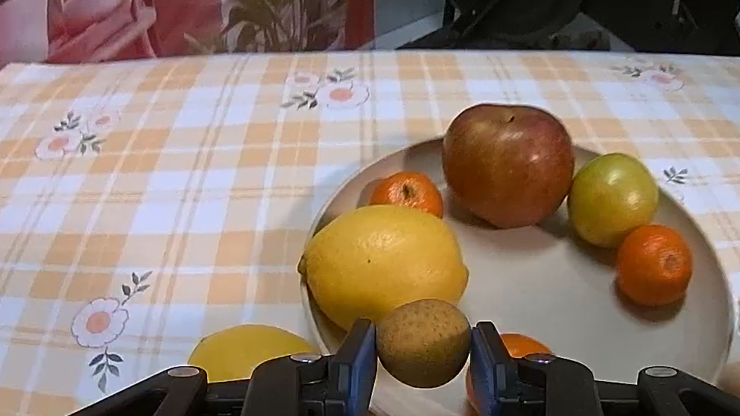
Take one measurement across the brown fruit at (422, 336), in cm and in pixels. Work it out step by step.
True size ≈ 2.4 cm
Endpoints: (420, 300), (427, 389)
Apparent size = √((427 − 420)² + (389 − 300)²) = 89 px
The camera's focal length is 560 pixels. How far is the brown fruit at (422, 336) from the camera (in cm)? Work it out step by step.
Distance from the camera = focal length × true size ÷ apparent size = 560 × 2.4 ÷ 89 = 15.1 cm
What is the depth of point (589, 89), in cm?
41.6
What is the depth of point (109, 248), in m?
0.269
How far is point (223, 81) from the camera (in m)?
0.405
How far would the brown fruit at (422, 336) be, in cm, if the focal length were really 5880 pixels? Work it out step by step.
Distance from the camera = focal length × true size ÷ apparent size = 5880 × 2.4 ÷ 89 = 158.6 cm
